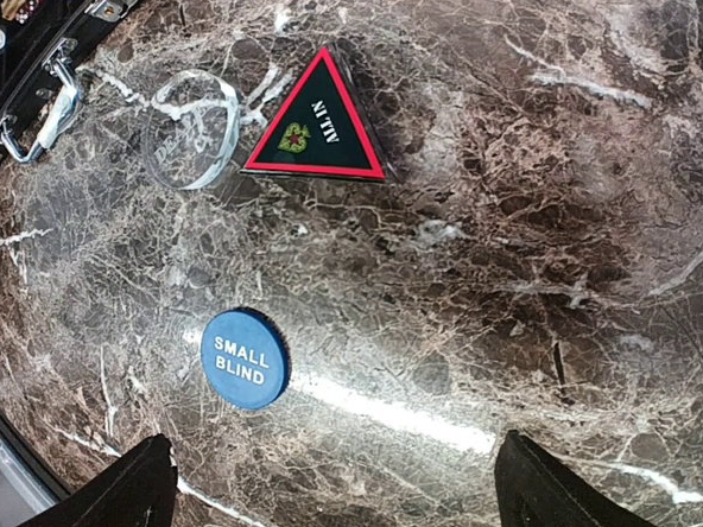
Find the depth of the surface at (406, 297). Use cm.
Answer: around 15.5 centimeters
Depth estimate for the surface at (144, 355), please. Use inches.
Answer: around 8.3 inches
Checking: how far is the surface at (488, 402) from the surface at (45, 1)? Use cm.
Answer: around 41.4 centimeters
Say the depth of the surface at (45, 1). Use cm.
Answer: around 22.0 centimeters
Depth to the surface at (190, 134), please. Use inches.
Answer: around 7.1 inches
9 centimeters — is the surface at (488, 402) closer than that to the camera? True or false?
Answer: false
